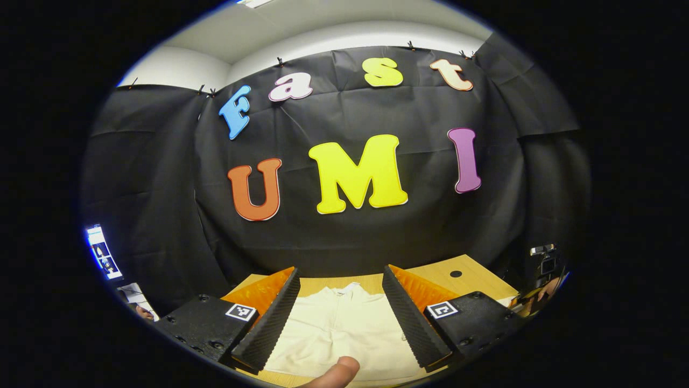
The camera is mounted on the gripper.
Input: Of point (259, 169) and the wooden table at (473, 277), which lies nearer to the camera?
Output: The wooden table at (473, 277), by the look of it.
